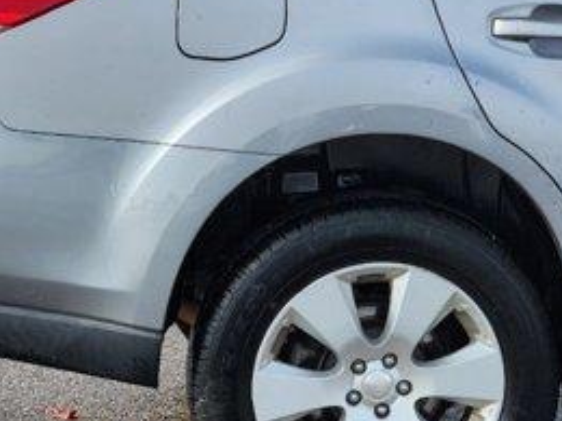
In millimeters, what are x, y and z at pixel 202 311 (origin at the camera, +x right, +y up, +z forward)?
(-163, -210, 4643)

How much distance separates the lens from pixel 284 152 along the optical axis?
4.54 m

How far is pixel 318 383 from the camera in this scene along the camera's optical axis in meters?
4.61

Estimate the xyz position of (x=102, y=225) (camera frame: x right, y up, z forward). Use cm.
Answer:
(-36, -3, 458)

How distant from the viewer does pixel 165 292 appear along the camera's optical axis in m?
4.59

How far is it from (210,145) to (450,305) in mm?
594

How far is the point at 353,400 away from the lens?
4.62 metres

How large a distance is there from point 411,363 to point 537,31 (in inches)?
28.7

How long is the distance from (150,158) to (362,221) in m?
0.45

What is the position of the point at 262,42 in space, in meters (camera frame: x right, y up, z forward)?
(-0.04, 0.34, 4.53)

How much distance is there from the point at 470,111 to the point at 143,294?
30.0 inches

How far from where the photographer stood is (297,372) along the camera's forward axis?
15.1ft

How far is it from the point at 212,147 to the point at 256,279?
281mm

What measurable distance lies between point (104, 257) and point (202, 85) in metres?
0.41

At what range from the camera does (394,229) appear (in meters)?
4.56

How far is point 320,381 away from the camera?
15.1 ft

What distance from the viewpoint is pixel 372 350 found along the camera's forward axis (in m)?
4.61

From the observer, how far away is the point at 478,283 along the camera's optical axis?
15.0ft
